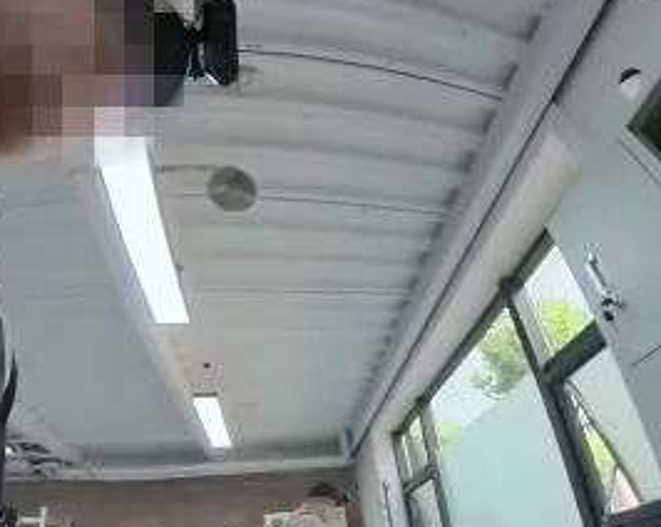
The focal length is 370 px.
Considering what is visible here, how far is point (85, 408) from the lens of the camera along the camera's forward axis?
3555mm

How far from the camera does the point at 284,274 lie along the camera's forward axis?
256.9cm

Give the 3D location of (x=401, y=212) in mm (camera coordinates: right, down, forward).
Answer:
(411, -311, 2273)

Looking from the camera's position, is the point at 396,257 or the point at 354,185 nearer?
the point at 354,185

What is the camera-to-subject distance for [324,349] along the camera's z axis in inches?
127.64

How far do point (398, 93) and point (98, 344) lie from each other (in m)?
2.800

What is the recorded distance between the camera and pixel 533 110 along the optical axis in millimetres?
1598

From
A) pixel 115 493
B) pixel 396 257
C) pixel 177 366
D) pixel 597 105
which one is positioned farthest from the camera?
pixel 115 493

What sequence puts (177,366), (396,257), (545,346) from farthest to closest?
1. (177,366)
2. (396,257)
3. (545,346)

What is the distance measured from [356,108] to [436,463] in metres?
2.956

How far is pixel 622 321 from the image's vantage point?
0.622 meters

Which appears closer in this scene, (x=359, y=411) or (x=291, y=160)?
(x=291, y=160)

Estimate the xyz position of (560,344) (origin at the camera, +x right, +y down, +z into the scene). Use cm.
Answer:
(122.5, 37.9, 174.6)

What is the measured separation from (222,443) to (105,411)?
1.322 m

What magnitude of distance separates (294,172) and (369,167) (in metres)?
0.386

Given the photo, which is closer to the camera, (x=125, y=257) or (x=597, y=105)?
(x=597, y=105)

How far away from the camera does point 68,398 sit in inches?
134.00

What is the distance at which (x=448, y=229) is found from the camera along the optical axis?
2.259 metres

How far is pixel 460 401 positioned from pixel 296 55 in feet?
8.692

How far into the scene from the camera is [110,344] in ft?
9.521

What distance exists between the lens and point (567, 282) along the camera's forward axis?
1.769 m

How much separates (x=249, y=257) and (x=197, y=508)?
11.928ft

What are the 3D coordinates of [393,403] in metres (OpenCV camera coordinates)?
(0.619, 1.404, 3.577)
